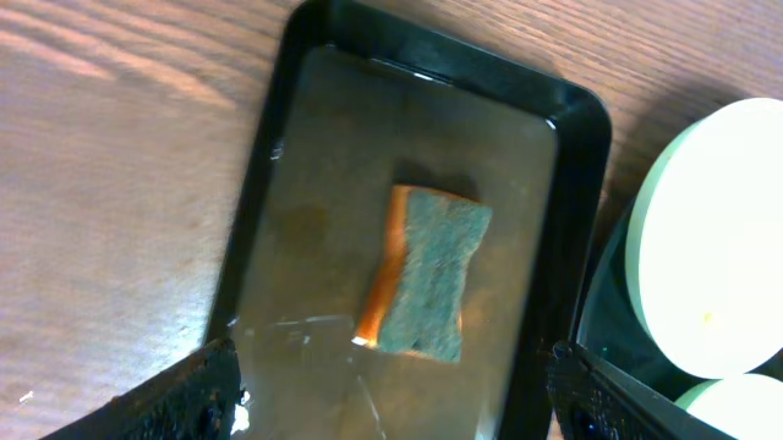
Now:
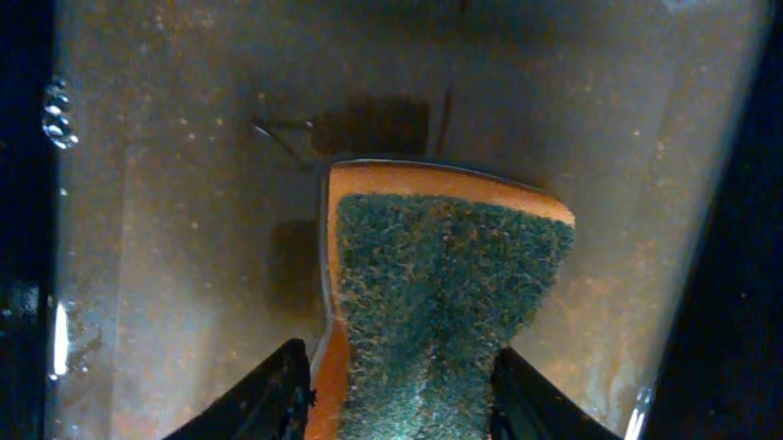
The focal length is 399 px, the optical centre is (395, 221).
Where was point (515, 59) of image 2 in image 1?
[463, 149]
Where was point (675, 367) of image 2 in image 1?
[535, 295]
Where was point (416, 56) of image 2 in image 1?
[424, 144]
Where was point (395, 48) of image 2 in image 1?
[415, 140]
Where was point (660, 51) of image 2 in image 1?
[519, 151]
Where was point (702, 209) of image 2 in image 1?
[541, 218]
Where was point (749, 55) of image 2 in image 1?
[552, 156]
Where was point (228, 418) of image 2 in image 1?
on the gripper
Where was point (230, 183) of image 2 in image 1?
[341, 189]
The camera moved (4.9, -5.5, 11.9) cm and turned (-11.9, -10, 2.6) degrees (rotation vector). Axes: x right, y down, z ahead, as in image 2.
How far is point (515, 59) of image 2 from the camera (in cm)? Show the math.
Same point in image 1: (463, 149)
Lens distortion: small
Corrected for the turn = (463, 149) rotated by (11.9, 10, -2.6) degrees = (539, 48)
Parallax in x = 539 - 515 = 24 px
Pixels from centre = 539 - 395 = 144 px
Depth = (focal length · move right - pixels from centre · move ahead) / parallax = (399 · 4.9 - 144 · 11.9) / 24 = (1955.1 - 1713.6) / 24 = 241.5 / 24 = 10.1 cm
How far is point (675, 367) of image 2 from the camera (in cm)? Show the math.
Same point in image 1: (535, 295)
Lens distortion: small
Corrected for the turn = (535, 295) rotated by (11.9, 10, -2.6) degrees = (618, 205)
Parallax in y = 205 - 367 = -162 px
Pixels from centre = 205 - 221 = -16 px
Depth = (focal length · move down - pixels from centre · move ahead) / parallax = (399 · (-5.5) - (-16) · 11.9) / (-162) = (-2194.5 - (-190.4)) / (-162) = -2004.1 / (-162) = 12.4 cm
